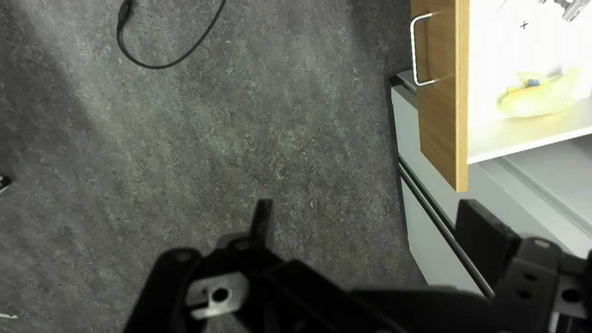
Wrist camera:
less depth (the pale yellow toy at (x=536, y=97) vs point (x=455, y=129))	point (x=455, y=129)
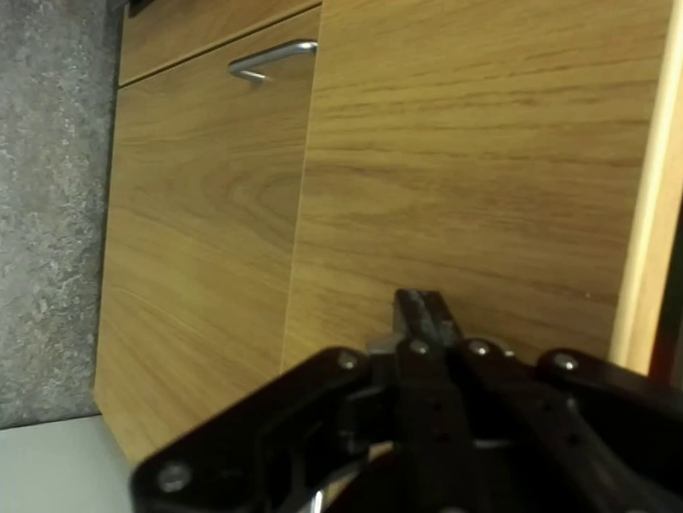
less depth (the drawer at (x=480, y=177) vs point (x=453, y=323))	point (x=453, y=323)
